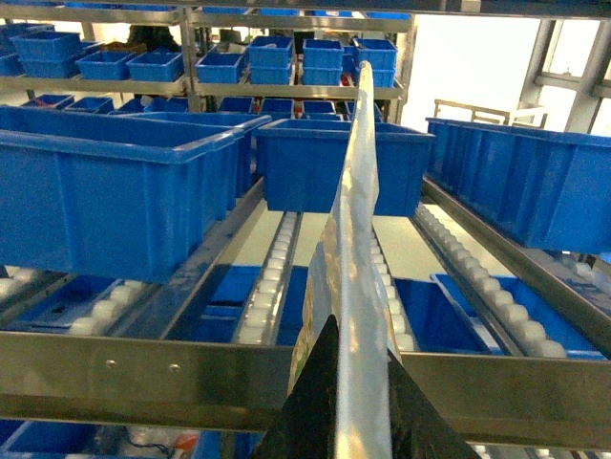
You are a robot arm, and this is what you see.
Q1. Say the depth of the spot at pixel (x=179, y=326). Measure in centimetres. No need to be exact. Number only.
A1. 37

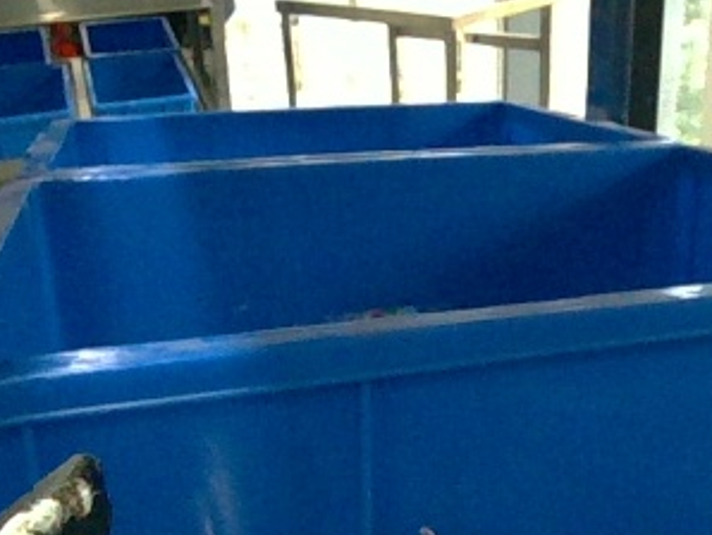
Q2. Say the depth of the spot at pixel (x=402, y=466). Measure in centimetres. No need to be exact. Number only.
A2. 31

